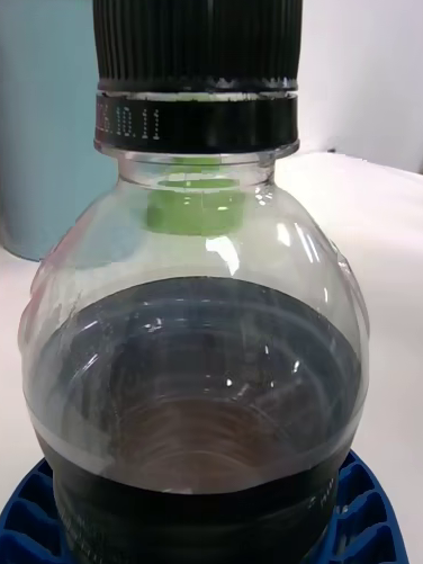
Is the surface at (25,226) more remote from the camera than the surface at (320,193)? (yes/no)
No
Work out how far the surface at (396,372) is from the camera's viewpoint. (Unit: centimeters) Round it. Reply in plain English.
The camera sees the surface at (396,372) at a depth of 31 centimetres.
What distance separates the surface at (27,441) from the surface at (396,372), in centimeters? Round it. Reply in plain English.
Measured in 3D, the distance from the surface at (27,441) to the surface at (396,372) is 25 centimetres.
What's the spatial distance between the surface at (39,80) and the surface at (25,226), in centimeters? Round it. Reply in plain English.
The distance from the surface at (39,80) to the surface at (25,226) is 13 centimetres.
